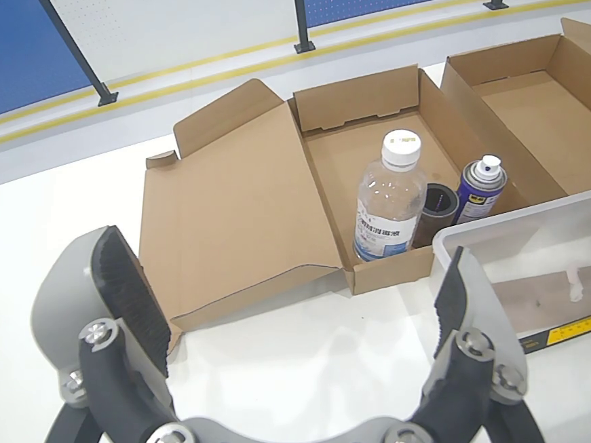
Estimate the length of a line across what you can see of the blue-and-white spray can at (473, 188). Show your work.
Real size ≈ 4.1 cm
Edge pixels: (460, 182), (496, 200)
Size in pixels = √((496 − 460)² + (200 − 182)²) = 40 px
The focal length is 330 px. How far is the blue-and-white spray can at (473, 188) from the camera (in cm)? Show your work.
Distance = focal length × real size ÷ size in pixels = 330 × 4.1 ÷ 40 = 33.8 cm
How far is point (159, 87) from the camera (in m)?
2.291
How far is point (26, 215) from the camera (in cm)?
55.0
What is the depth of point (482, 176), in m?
0.331
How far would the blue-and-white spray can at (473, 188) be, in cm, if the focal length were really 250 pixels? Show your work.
Distance = focal length × real size ÷ size in pixels = 250 × 4.1 ÷ 40 = 25.6 cm
